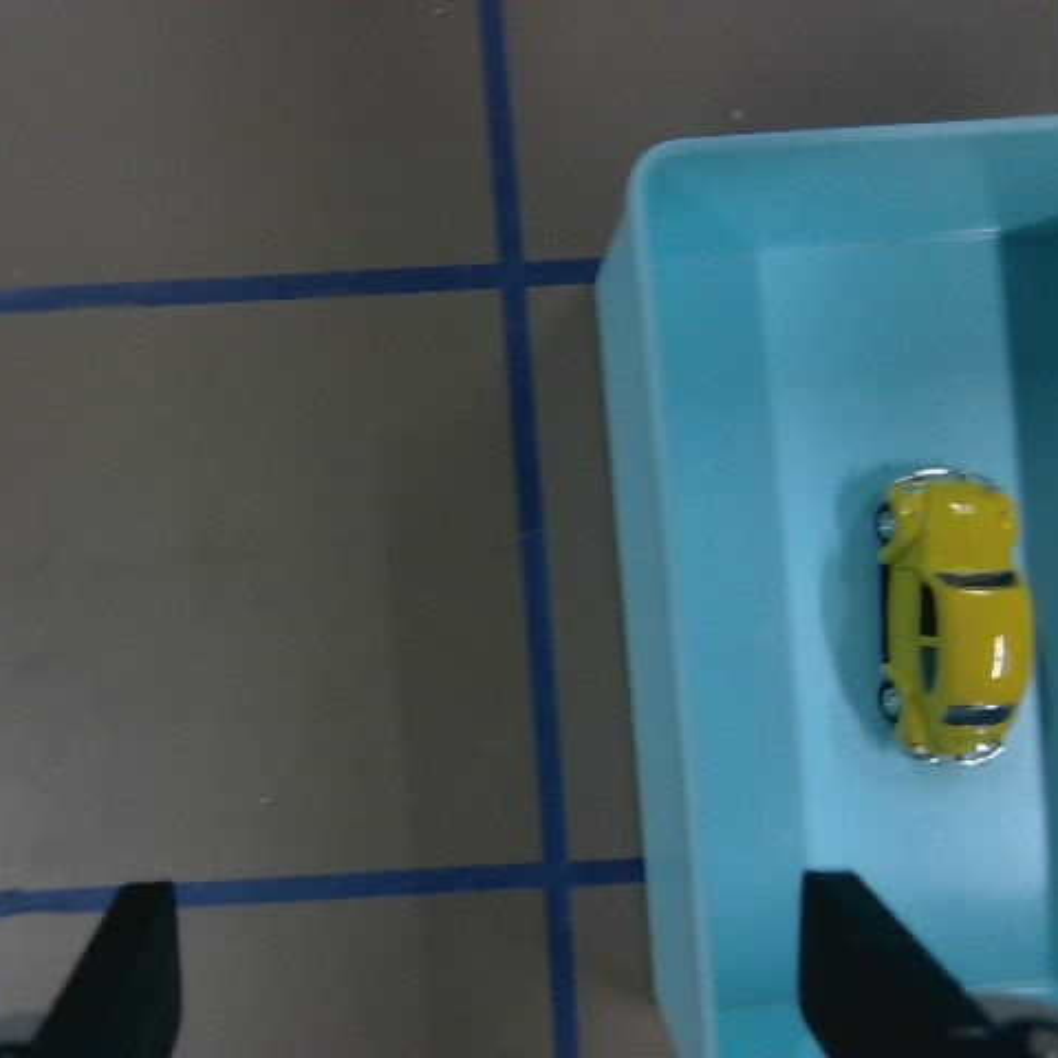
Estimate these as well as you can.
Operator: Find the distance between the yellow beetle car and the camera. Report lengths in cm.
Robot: 36.6 cm
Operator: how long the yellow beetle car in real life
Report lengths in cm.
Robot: 11.0 cm
